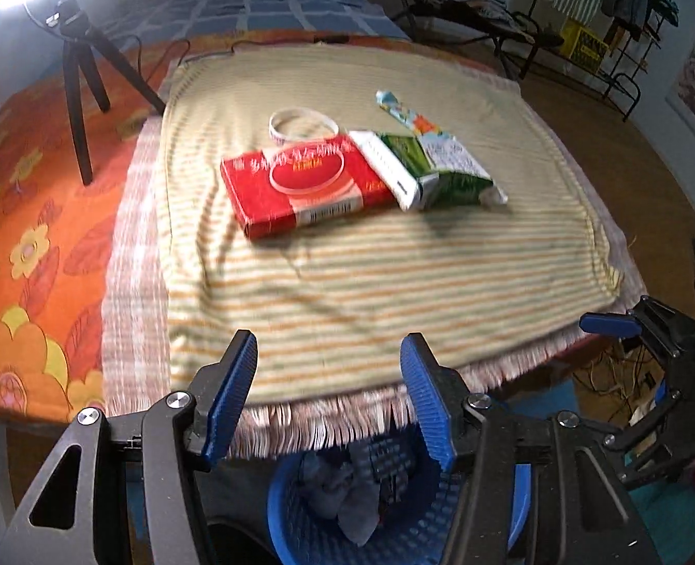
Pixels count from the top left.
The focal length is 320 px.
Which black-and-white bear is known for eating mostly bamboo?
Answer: The giant panda
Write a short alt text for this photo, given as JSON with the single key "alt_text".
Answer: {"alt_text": "Robot grippers with blue pads in front of a striped cloth holding a few packaged items"}
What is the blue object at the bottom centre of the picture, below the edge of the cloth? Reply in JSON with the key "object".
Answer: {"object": "plastic basket"}
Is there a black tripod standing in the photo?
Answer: Yes, a black tripod is standing in the photo.
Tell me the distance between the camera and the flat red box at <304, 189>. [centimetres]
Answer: 24.2 cm
